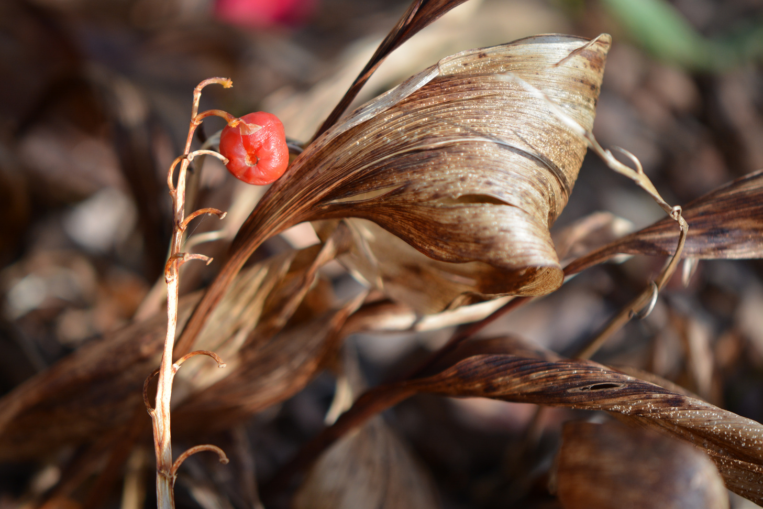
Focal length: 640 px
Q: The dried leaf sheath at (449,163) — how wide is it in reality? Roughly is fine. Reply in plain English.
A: Around 1 inch, I'd say.
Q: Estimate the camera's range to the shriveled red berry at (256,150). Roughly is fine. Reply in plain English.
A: Roughly 3 inches.
